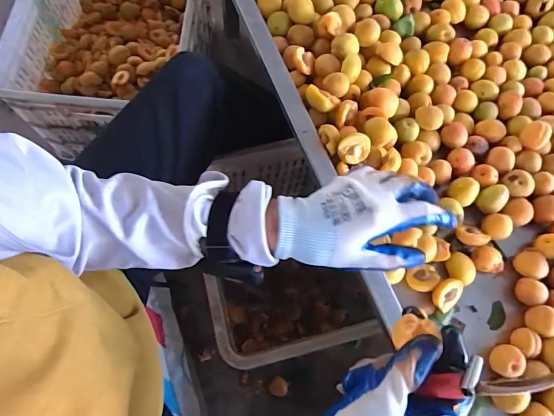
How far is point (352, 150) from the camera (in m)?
0.49
